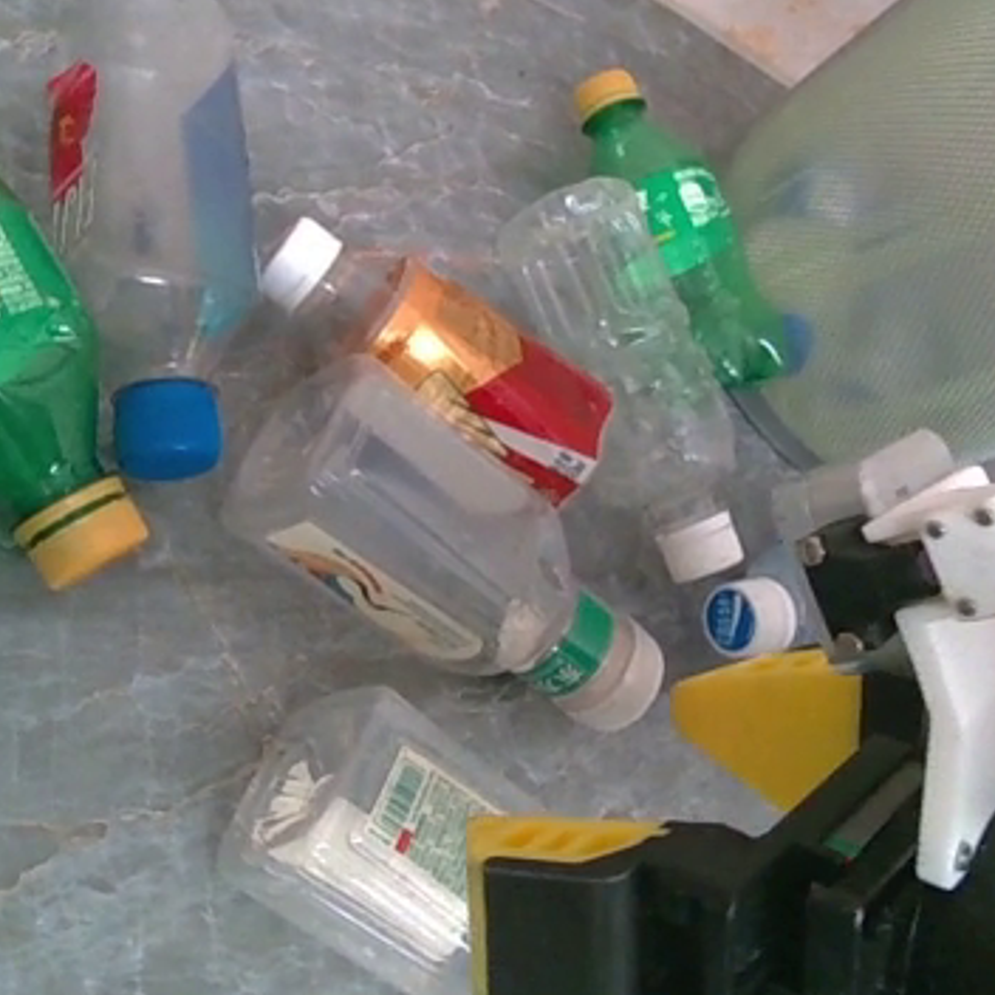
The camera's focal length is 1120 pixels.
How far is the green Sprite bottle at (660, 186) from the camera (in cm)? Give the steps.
Real span ≈ 16.2 cm
Edges: (592, 76), (777, 374)
Span in pixels = sqrt((777 - 592)^2 + (374 - 76)^2) = 351 px
Depth = focal length * real span / span in pixels = 1120 * 16.2 / 351 = 51.7 cm
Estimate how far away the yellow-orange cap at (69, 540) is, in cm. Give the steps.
Real span ≈ 2.8 cm
Edges: (35, 561), (133, 504)
Span in pixels = sqrt((133 - 35)^2 + (561 - 504)^2) = 113 px
Depth = focal length * real span / span in pixels = 1120 * 2.8 / 113 = 27.8 cm
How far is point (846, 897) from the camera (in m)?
0.19
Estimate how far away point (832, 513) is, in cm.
21.2
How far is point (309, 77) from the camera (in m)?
0.46
